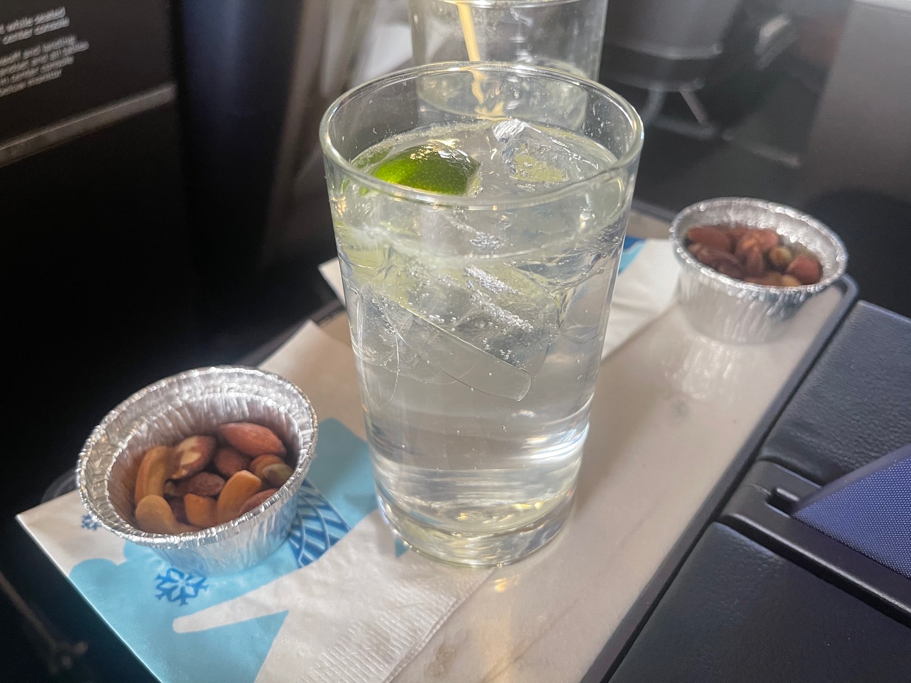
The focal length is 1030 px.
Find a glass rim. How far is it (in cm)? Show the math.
Pixel: (478, 201)
Opposite edges: (320, 138), (642, 130)
Size in the image = √((642 - 320)² + (138 - 130)²) = 322 px
Actual size ≈ 6.7 cm
Depth = focal length × actual size / size in the image = 1030 × 6.7 / 322 = 21.4 cm
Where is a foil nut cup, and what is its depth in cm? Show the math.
Pixel: (183, 421)
Opposite edges: (81, 499), (314, 421)
Size in the image = √((314 - 81)² + (499 - 421)²) = 246 px
Actual size ≈ 6.6 cm
Depth = focal length × actual size / size in the image = 1030 × 6.6 / 246 = 27.6 cm
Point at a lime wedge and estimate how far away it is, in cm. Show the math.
Pixel: (430, 169)
Opposite edges: (376, 167), (477, 171)
Size in the image = √((477 - 376)² + (171 - 167)²) = 101 px
Actual size ≈ 2.2 cm
Depth = focal length × actual size / size in the image = 1030 × 2.2 / 101 = 22.4 cm
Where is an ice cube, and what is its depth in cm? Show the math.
Pixel: (473, 322)
Opposite edges: (376, 284), (546, 353)
Size in the image = √((546 - 376)² + (353 - 284)²) = 183 px
Actual size ≈ 4.0 cm
Depth = focal length × actual size / size in the image = 1030 × 4.0 / 183 = 22.5 cm
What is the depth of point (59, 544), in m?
0.268
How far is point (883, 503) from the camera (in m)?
0.254
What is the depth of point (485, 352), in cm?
22.9
